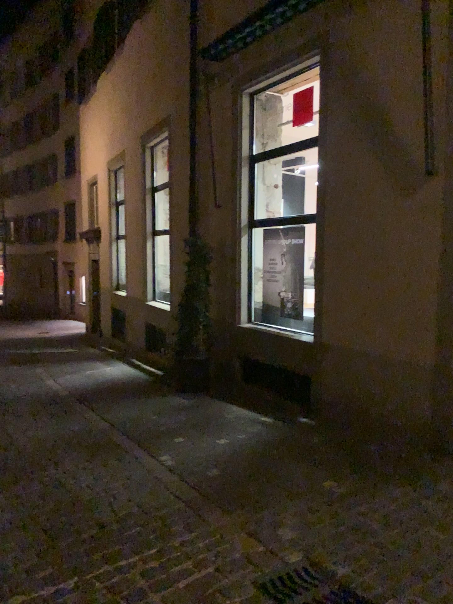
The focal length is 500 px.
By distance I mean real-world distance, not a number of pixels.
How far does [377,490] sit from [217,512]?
3.82 feet

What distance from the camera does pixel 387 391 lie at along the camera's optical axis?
15.0 ft

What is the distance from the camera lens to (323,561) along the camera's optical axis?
9.18 feet

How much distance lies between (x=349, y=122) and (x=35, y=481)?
421 centimetres

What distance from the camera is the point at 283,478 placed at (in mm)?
3906

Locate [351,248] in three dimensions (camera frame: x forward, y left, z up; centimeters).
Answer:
(487, -122, 46)

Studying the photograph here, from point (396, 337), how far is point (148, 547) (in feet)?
8.92

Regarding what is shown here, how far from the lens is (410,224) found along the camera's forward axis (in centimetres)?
430

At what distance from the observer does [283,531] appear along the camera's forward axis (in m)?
3.13

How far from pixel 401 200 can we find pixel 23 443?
13.3ft

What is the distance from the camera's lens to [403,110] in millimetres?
4336

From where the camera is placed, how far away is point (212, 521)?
331 centimetres

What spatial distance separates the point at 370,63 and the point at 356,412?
3294 millimetres

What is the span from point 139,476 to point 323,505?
4.89 feet

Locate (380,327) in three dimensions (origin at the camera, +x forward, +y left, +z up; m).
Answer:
(4.64, -1.43, -0.30)

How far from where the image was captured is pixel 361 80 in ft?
15.5

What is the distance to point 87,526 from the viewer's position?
324 centimetres

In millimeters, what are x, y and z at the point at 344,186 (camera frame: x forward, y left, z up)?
(4906, -1162, 1065)
